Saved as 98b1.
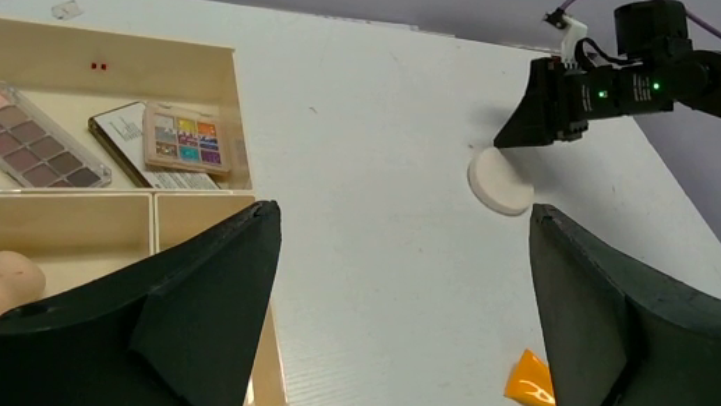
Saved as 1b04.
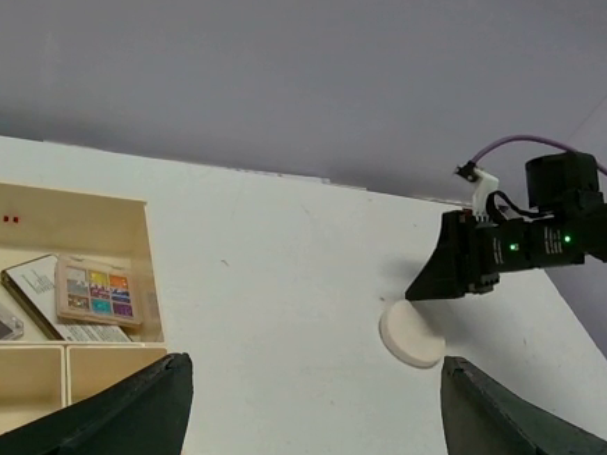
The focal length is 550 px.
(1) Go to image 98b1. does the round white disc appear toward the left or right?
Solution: right
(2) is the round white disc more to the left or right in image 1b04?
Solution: right
